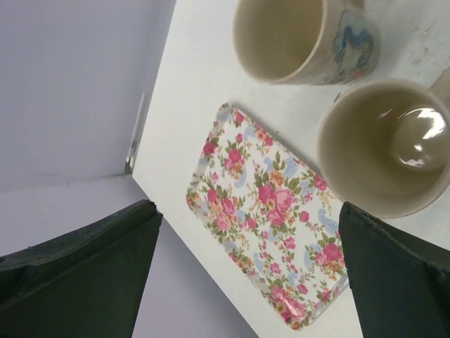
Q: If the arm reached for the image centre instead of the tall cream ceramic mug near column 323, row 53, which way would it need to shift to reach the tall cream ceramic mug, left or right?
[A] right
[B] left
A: A
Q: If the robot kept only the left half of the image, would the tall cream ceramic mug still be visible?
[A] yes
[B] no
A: B
